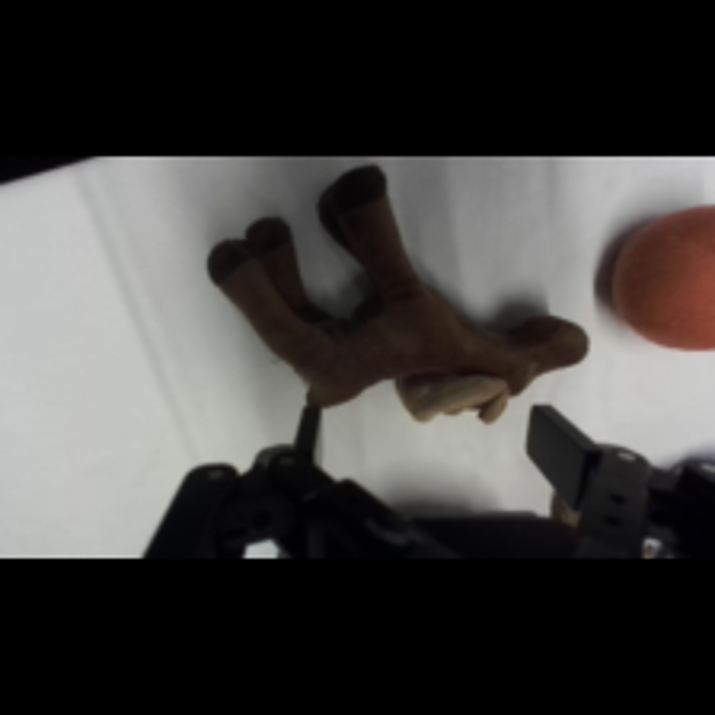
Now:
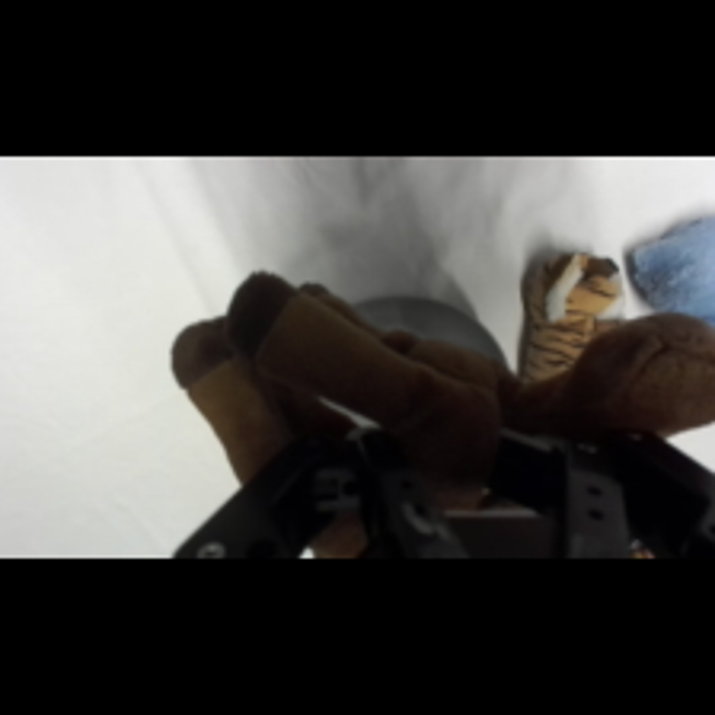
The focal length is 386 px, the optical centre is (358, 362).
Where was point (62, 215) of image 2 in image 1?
[92, 406]
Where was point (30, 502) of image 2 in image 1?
out of view
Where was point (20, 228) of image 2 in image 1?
[38, 415]
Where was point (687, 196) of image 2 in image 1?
[699, 437]
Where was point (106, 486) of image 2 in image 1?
out of view
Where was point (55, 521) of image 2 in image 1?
out of view
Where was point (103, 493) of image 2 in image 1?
out of view
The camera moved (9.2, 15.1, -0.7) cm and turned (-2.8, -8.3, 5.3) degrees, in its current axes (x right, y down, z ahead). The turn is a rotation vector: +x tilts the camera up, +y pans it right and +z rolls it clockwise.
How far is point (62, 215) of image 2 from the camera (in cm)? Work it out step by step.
Match in image 1: (92, 406)
Lens distortion: small
Corrected for the turn = (92, 406) rotated by (2.8, 8.3, -5.3) degrees = (172, 404)
Shift in y = 404 - 215 = 189 px
Pixels from centre = 404 - 362 = 42 px
Depth = (focal length * move down - pixels from centre * move ahead) / shift = (386 * 15.1 - 42 * (-0.7)) / 189 = (5828.6 - (-29.4)) / 189 = 5858 / 189 = 31.0 cm
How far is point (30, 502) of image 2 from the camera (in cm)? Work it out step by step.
Match in image 1: out of view, so can't triangulate
Estimated depth ≈ 40.4 cm
